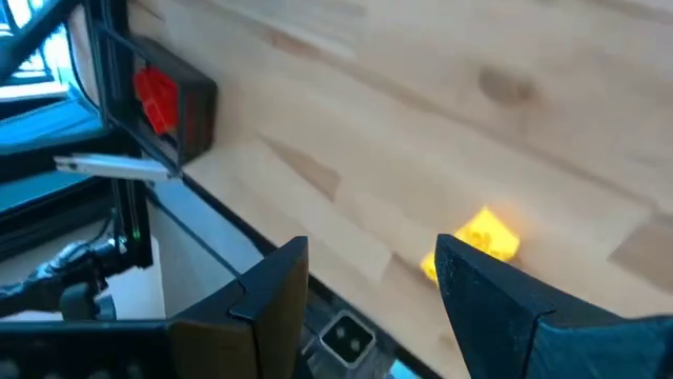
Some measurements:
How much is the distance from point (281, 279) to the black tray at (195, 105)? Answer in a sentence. It's about 0.326 m.
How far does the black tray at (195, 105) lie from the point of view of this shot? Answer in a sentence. It's about 0.349 m away.
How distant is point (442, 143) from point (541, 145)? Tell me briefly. Straight line: 0.062 m.
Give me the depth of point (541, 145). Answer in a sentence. That's 0.207 m.
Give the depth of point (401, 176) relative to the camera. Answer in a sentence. Its depth is about 0.272 m.
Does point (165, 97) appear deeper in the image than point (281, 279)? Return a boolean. True
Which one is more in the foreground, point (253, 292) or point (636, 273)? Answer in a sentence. That's point (253, 292).
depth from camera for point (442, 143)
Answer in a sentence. The depth is 0.243 m.
